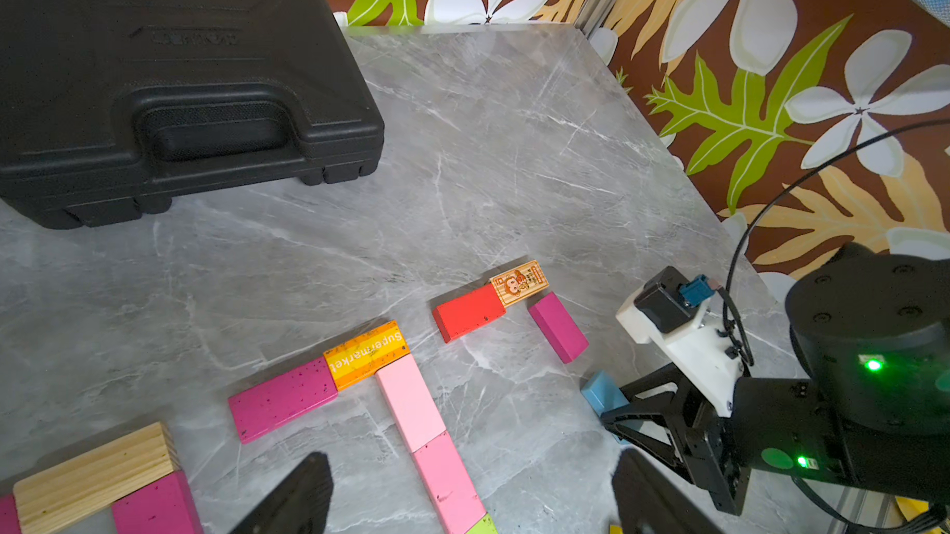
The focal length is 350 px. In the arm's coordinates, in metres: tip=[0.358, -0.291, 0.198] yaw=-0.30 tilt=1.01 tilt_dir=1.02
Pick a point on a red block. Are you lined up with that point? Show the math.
Red block: at (469, 311)
Where the gripper would land if it went straight down: (375, 475)
Offset right in the image ~ 0.063 m
Offset up in the image ~ 0.118 m
Image right, in the arm's axes = (cos(yaw), sin(yaw)) = (cos(-0.30), sin(-0.30)) = (0.955, -0.296)
Image up, in the arm's axes = (-sin(yaw), cos(yaw)) = (0.296, 0.955)
Move = offset right * image right + offset up * image up = 0.063 * (0.955, -0.296) + 0.118 * (0.296, 0.955) = (0.095, 0.094) m
New position = tip + move = (0.358, -0.291) + (0.095, 0.094) = (0.453, -0.197) m
Length of the move = sqrt(0.095**2 + 0.094**2) = 0.134 m
Lined up (within 0.02 m)? 0.134 >= 0.02, so no
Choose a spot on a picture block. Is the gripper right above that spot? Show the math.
Picture block: at (520, 282)
Where the gripper would land if it went straight down: (375, 475)
Offset right in the image ~ 0.115 m
Offset up in the image ~ 0.152 m
Image right, in the arm's axes = (cos(yaw), sin(yaw)) = (cos(-0.30), sin(-0.30)) = (0.955, -0.296)
Image up, in the arm's axes = (-sin(yaw), cos(yaw)) = (0.296, 0.955)
Move = offset right * image right + offset up * image up = 0.115 * (0.955, -0.296) + 0.152 * (0.296, 0.955) = (0.155, 0.111) m
New position = tip + move = (0.358, -0.291) + (0.155, 0.111) = (0.513, -0.180) m
Length of the move = sqrt(0.155**2 + 0.111**2) = 0.191 m
Lined up (within 0.02 m)? 0.191 >= 0.02, so no
